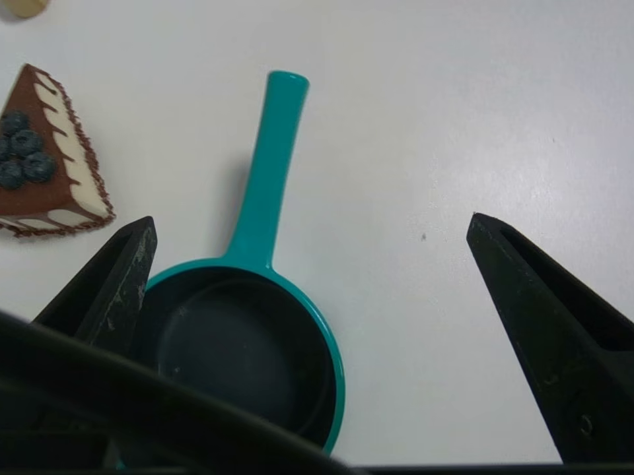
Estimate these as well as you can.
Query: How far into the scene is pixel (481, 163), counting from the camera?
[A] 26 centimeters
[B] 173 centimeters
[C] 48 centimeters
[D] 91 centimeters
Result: A
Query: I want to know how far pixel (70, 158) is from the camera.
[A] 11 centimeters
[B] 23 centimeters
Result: B
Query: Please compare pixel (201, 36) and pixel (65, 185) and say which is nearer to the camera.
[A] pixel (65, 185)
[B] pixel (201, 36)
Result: A
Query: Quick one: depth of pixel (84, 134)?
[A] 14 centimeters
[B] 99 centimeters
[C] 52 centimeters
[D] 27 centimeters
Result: D
